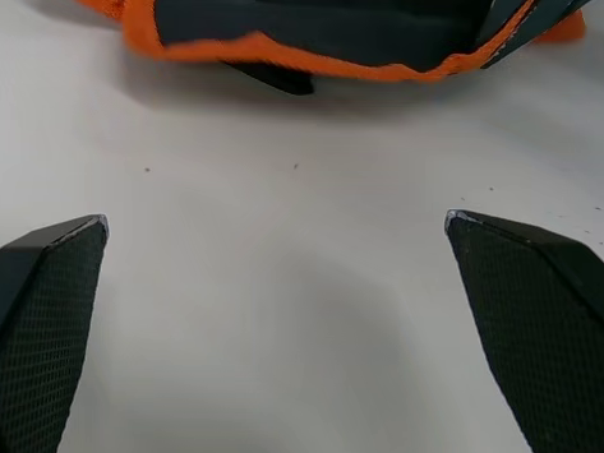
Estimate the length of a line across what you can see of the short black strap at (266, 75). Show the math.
True size ≈ 2.8 cm
Endpoints: (233, 68), (312, 86)
Size in pixels = √((312 − 233)² + (86 − 68)²) = 81 px
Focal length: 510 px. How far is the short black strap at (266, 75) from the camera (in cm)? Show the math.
Depth = focal length × true size / size in pixels = 510 × 2.8 / 81 = 17.6 cm
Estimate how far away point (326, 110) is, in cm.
16.9
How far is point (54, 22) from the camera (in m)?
0.179
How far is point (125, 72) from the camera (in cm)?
17.0
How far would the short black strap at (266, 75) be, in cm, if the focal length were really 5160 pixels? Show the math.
Depth = focal length × true size / size in pixels = 5160 × 2.8 / 81 = 178.4 cm
